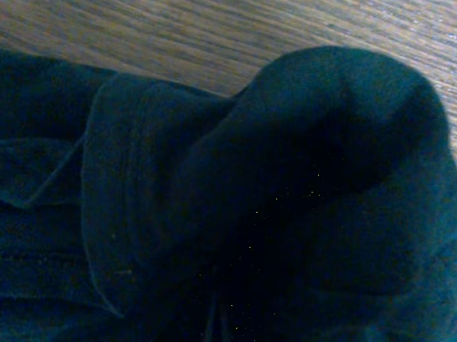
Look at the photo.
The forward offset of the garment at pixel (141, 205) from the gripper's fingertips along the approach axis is 7 millimetres.
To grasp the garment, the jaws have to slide left.
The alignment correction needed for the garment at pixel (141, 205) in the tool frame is 22 millimetres to the left and 24 millimetres up.
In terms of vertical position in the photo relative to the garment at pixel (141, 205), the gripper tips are further down.
